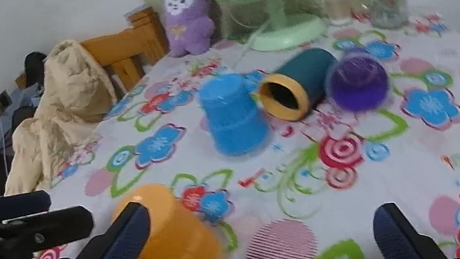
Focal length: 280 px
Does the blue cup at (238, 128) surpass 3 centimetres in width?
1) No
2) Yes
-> 2)
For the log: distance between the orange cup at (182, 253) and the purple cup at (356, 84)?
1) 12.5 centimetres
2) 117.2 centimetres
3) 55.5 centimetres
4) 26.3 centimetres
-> 4)
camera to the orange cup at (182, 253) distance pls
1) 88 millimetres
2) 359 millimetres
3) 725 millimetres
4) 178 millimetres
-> 4)
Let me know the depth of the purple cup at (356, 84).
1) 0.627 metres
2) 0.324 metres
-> 2)
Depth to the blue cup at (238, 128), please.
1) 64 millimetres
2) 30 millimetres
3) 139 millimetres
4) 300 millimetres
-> 4)
